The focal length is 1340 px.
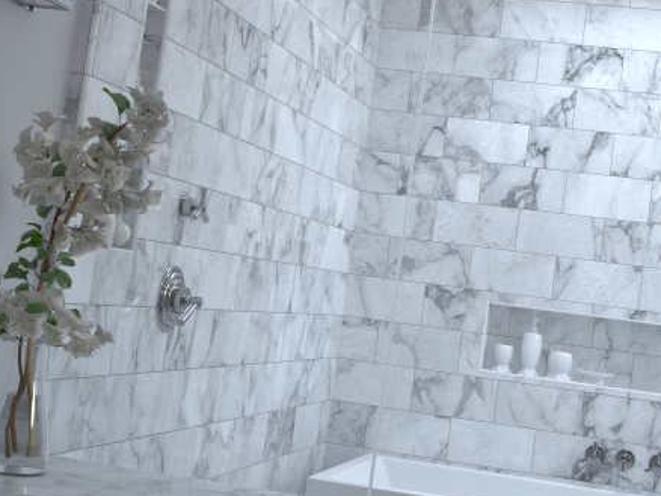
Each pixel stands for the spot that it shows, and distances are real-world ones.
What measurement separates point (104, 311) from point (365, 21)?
2.81 meters

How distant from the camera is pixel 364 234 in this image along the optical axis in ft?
23.9

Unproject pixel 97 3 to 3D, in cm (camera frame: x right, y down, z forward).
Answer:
(-49, -52, 287)

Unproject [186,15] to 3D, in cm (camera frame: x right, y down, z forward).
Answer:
(-70, -113, 654)

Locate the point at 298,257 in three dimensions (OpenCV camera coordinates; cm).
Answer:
(-16, 4, 671)

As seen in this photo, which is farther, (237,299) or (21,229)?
(237,299)

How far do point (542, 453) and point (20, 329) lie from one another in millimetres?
4410

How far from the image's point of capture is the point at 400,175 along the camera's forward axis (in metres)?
7.38

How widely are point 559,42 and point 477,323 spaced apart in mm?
1792

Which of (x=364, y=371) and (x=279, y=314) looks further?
(x=364, y=371)

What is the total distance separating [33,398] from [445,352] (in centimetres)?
448

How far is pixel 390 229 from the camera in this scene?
7.24m

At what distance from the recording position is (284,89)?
6874 mm

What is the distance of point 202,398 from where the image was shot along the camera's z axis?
590 centimetres

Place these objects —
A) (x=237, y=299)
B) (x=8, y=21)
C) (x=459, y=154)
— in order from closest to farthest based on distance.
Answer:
(x=8, y=21) → (x=237, y=299) → (x=459, y=154)

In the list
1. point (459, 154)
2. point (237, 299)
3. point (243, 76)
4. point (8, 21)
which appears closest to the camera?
point (8, 21)

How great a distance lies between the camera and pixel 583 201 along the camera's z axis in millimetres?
7017

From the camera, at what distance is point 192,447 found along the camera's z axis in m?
5.80

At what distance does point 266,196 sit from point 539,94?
180 centimetres

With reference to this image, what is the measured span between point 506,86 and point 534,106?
0.22m

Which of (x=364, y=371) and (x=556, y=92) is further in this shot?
(x=556, y=92)

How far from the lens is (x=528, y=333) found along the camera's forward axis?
22.2 feet

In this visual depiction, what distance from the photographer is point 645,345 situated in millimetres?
6683
